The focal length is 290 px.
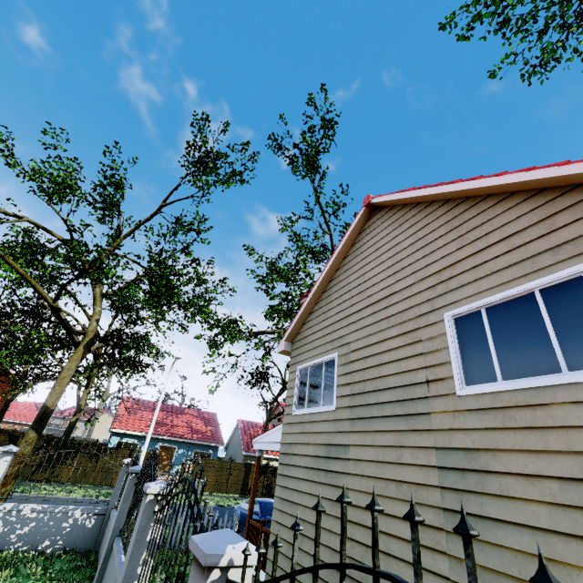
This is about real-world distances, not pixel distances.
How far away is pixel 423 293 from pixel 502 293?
4.78 feet

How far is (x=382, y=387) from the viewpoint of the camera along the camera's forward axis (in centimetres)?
579

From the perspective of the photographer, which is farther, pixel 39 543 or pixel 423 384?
pixel 39 543

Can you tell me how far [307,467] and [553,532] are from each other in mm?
4841

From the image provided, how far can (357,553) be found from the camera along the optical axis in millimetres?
5008

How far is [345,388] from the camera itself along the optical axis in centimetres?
673

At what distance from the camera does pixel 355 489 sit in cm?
552

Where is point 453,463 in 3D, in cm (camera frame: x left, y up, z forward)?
(-231, -246, 417)

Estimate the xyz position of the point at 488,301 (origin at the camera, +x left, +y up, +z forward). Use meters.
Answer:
(-3.07, -0.16, 4.54)

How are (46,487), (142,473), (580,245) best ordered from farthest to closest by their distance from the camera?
(46,487)
(142,473)
(580,245)

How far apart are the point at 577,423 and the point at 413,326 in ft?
8.79

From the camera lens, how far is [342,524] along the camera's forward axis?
4.37 feet

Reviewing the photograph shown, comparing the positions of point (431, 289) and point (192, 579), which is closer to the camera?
point (192, 579)

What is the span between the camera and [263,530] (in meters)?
7.90

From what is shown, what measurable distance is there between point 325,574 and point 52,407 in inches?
461

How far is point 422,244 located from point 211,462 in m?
26.5

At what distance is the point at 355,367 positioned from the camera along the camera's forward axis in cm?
668

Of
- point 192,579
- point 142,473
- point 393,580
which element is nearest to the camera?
point 393,580

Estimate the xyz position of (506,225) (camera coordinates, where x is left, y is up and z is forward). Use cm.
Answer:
(-347, 107, 471)

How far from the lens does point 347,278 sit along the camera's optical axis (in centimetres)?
826

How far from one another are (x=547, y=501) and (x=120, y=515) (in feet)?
26.9

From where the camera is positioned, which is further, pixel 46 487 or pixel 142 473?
pixel 46 487

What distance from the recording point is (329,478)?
620cm
